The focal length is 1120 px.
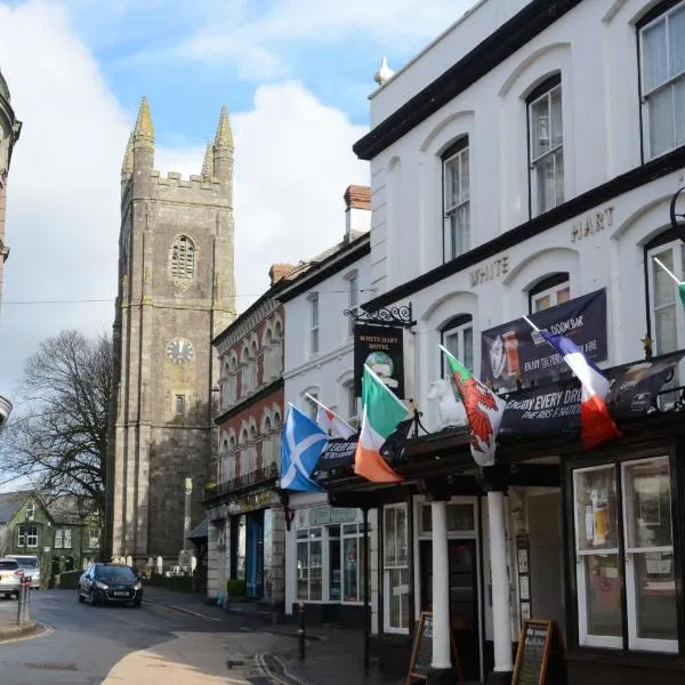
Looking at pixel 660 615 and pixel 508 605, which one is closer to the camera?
pixel 660 615

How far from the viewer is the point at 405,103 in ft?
66.9

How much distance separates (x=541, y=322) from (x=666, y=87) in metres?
3.52

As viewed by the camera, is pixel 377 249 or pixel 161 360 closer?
pixel 377 249

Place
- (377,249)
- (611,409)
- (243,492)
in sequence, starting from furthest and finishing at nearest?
1. (243,492)
2. (377,249)
3. (611,409)

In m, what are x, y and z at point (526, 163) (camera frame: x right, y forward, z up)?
(2.82, 17.17, 2.73)

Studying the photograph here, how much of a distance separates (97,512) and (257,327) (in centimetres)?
4340

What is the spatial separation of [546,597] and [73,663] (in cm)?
816

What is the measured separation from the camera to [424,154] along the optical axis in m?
20.1

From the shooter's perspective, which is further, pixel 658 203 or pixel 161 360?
pixel 161 360

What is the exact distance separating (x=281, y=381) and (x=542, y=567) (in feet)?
62.2

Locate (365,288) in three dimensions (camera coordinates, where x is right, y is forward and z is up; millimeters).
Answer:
(594, 28516, 1377)

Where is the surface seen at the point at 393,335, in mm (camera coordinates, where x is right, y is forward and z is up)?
(882, 19500, 129)

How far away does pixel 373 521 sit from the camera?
2158 cm

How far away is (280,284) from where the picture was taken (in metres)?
34.6

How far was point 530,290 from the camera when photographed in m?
16.8

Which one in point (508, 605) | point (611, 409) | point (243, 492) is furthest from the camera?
point (243, 492)

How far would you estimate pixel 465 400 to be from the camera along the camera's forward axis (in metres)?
13.9

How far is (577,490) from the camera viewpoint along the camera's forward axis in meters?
13.8

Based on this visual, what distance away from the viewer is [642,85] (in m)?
14.6

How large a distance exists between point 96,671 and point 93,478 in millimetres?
59716

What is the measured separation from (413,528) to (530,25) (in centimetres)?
821

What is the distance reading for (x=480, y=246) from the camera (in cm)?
1766
